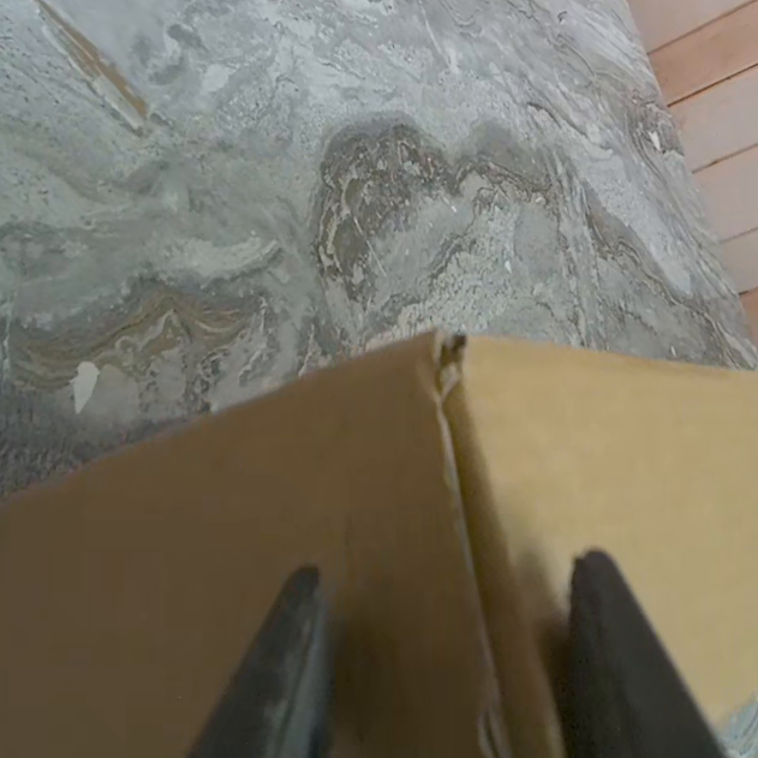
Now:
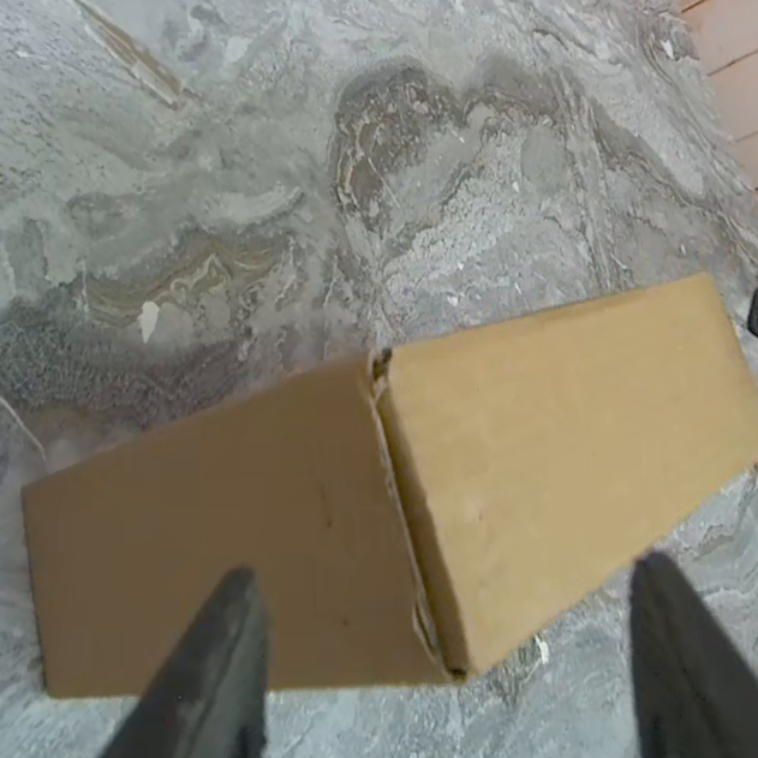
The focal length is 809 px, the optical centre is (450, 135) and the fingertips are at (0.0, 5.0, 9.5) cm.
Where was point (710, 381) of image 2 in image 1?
out of view
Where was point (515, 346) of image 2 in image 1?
[605, 383]
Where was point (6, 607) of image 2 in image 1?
out of view
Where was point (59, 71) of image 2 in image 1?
[5, 73]
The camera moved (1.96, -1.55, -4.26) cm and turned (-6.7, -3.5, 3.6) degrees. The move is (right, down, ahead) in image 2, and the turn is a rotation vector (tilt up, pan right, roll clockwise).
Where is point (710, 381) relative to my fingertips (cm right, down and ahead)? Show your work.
Match in image 1: out of view, so can't triangulate
Depth ≈ 21.4 cm
Right of the camera ≈ 6.9 cm
Down from the camera ≈ 6.1 cm
Offset = (right, down, depth) − fingertips = (6.9, 6.1, 21.4) − (0.0, 5.0, 9.5) = (6.9, 1.1, 11.9) cm
Between the fingers? no
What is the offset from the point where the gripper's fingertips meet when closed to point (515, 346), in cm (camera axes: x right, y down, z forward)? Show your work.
Match in image 1: (605, 383)
Lens distortion: small
Without the rotation = (605, 383) rotated by (6.7, 3.5, -3.6) degrees = (664, 274)
Shift in x = 664 − 515 = 149 px
Pixels from centre = 664 − 450 = 214 px
Depth = (focal length × move right − pixels from centre × move ahead) ÷ shift = (809 × 1.96 − 214 × (-4.26)) ÷ 149 = (1585.64 − (-911.64)) ÷ 149 = 2497.28 ÷ 149 = 16.8 cm
Right of the camera ≈ 1.4 cm
Down from the camera ≈ 4.1 cm
Offset = (right, down, depth) − fingertips = (1.4, 4.1, 16.8) − (0.0, 5.0, 9.5) = (1.4, -0.9, 7.3) cm
Between the fingers? no
